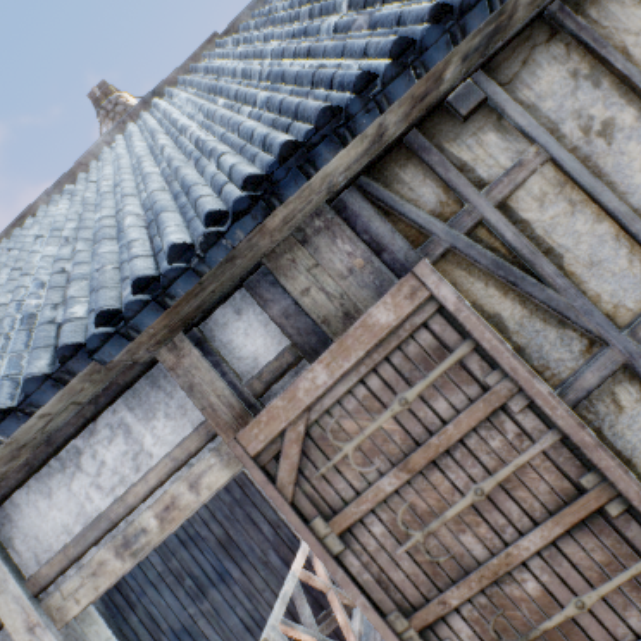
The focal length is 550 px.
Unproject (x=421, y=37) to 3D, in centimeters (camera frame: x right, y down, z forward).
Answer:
(37, -104, 202)

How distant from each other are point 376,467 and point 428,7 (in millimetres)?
1780

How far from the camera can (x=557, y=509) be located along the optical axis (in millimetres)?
2081

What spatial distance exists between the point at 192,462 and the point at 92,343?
86 cm

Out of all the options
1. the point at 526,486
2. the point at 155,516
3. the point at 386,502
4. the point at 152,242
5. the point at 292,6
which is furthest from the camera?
the point at 292,6

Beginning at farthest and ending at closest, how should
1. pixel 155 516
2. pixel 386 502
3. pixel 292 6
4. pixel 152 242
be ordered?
pixel 292 6 > pixel 155 516 > pixel 152 242 > pixel 386 502

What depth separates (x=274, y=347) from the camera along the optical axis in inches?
104

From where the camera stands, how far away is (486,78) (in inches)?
102

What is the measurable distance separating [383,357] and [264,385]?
0.65m

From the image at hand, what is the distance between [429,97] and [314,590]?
7.45 metres

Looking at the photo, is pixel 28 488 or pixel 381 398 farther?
pixel 28 488

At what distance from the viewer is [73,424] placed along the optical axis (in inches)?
105

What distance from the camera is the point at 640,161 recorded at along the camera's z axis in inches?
99.1

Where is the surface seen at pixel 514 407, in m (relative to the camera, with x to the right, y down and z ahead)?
(0.73, 0.33, 2.10)

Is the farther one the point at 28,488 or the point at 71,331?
the point at 28,488

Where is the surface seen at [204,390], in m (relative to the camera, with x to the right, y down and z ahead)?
(-0.55, 0.33, 2.59)

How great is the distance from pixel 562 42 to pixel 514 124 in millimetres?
462

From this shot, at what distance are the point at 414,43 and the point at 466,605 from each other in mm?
2181

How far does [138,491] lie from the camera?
262 centimetres

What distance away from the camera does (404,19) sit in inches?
85.7

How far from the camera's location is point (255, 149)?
2327mm

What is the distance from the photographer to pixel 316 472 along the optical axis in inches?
93.1

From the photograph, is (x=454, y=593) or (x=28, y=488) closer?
(x=454, y=593)
